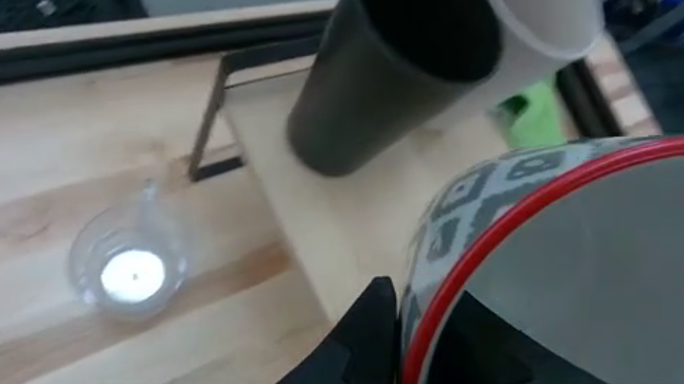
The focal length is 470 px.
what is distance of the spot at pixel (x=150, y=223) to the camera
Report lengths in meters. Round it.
Roughly 0.40 m from the viewpoint.
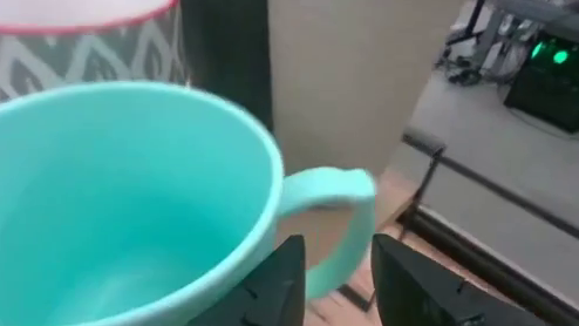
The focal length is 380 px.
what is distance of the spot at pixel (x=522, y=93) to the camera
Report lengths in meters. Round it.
Roughly 2.34 m from the viewpoint.
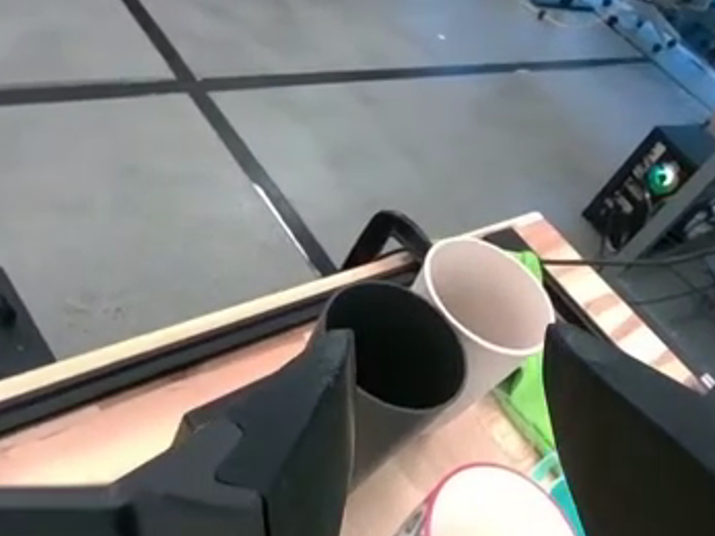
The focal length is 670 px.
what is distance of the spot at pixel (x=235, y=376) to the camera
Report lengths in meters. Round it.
Roughly 0.61 m from the viewpoint.
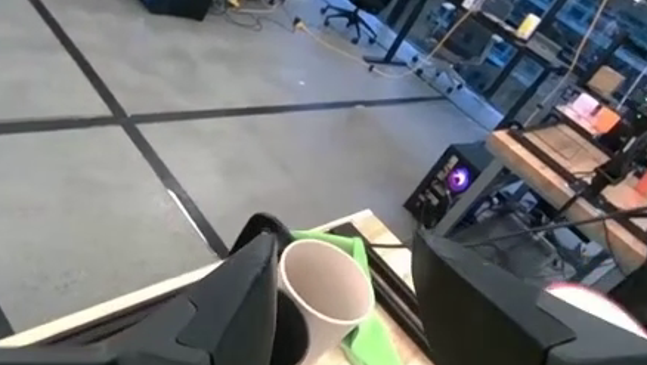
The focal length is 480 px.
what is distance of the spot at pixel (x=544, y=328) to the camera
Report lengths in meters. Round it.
Roughly 0.06 m from the viewpoint.
